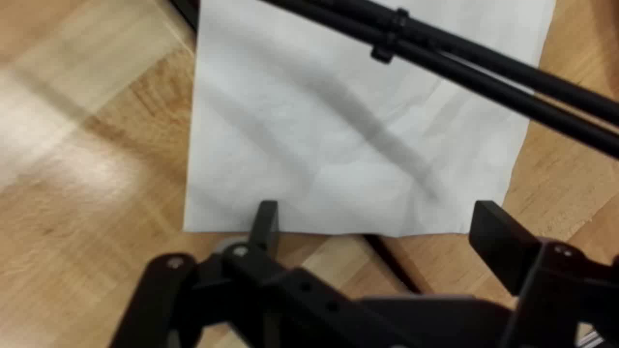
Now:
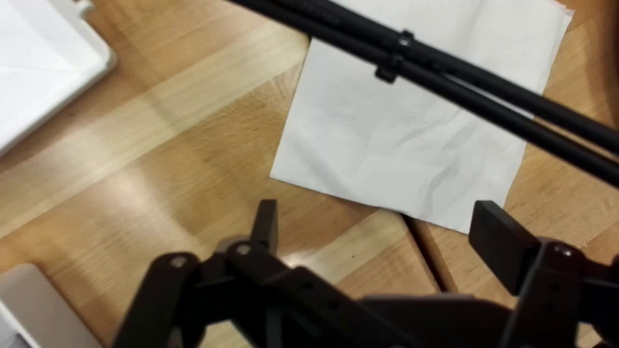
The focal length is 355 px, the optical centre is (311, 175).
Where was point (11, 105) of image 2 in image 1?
out of view
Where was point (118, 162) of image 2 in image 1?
out of view
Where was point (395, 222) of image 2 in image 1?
[355, 247]
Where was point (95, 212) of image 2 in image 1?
out of view
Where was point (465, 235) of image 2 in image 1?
[447, 241]
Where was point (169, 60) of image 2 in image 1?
out of view
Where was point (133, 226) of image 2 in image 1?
out of view
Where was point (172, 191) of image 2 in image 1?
[6, 286]
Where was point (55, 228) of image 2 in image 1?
out of view
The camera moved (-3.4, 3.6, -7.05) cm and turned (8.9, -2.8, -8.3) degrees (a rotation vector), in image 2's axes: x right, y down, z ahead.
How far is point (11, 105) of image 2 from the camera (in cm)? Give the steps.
In image 1: out of view, so can't triangulate
Depth by eye ≈ 17.3 cm
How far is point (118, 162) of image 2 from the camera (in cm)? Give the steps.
In image 1: out of view, so can't triangulate
Depth by eye ≈ 19.1 cm
